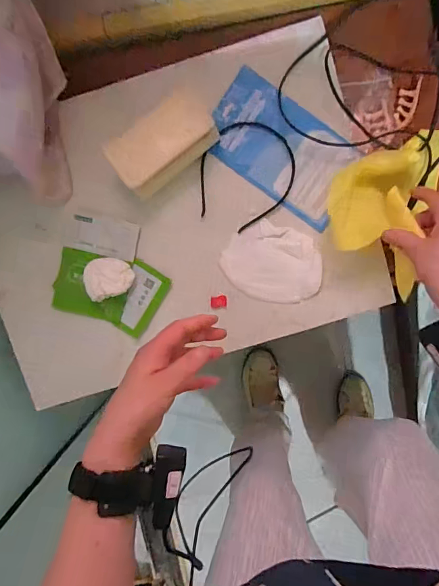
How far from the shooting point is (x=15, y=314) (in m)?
0.61

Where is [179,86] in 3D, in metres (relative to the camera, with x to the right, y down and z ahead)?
(-0.048, -0.251, 0.517)

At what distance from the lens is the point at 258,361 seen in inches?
44.16

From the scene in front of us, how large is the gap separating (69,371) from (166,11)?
513 mm

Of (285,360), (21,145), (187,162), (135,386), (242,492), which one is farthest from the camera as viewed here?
(285,360)

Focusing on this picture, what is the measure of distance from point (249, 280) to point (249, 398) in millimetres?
606

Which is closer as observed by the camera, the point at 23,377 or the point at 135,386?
the point at 135,386

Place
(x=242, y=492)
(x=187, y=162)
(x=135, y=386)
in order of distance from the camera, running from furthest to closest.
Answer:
(x=242, y=492) → (x=187, y=162) → (x=135, y=386)

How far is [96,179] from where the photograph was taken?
575mm

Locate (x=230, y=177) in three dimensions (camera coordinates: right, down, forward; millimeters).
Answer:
(17, -159, 581)

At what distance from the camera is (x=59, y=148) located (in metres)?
0.58

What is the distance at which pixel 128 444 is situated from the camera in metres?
0.38

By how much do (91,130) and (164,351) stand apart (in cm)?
33.0

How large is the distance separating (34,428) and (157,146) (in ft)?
1.41

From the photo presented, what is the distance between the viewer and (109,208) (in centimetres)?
58.7

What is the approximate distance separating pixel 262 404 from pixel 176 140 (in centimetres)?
76.4

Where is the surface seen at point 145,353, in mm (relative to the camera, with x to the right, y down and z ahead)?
(-71, 59, 409)

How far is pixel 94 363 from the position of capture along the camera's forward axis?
2.067ft

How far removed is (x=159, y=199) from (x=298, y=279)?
224mm

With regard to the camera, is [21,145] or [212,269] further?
[212,269]

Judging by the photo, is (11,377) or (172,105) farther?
(11,377)

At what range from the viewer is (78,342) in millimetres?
622

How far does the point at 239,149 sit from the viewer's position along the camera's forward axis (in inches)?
22.78
